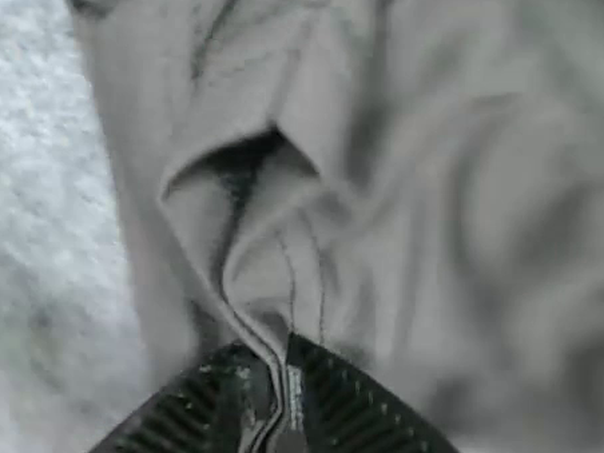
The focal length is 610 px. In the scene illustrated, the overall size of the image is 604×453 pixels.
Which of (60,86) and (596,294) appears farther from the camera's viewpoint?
(596,294)

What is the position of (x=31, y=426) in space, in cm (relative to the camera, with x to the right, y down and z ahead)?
(-6.4, 4.8, 14.2)

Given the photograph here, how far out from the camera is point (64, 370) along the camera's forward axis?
13.6 centimetres

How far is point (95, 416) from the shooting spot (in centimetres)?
14.2

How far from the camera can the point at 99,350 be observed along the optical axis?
0.135 m

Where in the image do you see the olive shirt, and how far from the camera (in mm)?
(416,210), 126 mm

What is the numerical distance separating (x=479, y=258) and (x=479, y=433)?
1.62 inches

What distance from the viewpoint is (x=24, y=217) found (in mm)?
120

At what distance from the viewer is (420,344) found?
0.133 meters

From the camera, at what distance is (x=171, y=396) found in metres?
0.105

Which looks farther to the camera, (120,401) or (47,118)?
(120,401)

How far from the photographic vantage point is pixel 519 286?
132 millimetres

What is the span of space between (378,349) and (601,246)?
0.052 metres

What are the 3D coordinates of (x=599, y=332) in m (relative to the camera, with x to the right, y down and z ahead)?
(0.066, 0.023, 0.134)

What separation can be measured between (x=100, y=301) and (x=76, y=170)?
3.0 centimetres

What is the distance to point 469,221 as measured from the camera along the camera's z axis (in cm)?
12.8
